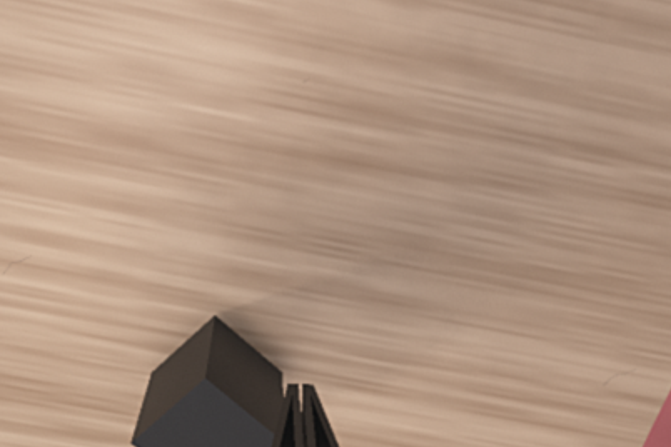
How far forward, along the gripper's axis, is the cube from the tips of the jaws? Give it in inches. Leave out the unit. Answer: 1.3
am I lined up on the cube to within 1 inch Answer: no
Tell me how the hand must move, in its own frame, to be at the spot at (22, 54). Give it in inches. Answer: left by 3.3 / up by 2.9 / forward by 2.7
